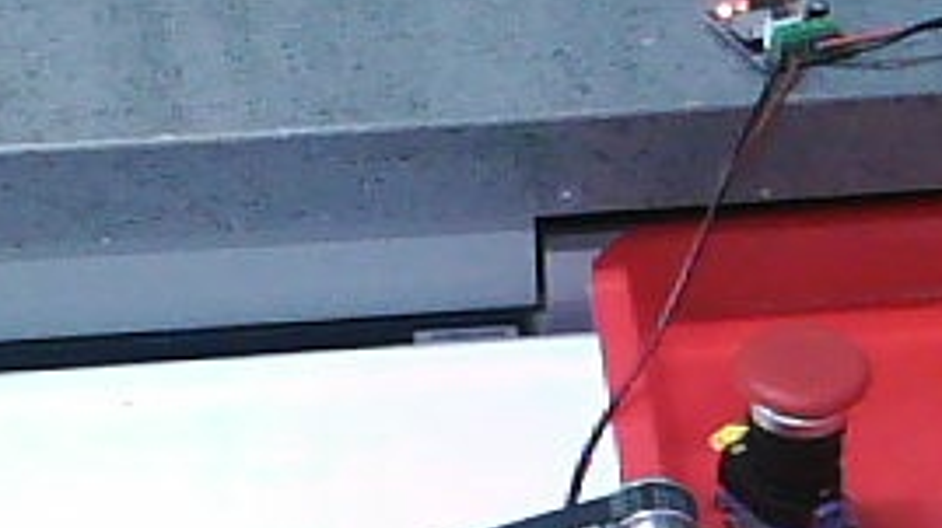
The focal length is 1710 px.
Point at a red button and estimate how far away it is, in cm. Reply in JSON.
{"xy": [800, 368], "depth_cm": 47.9}
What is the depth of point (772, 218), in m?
0.604
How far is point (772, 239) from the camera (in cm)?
60.7
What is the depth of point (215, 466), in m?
0.585
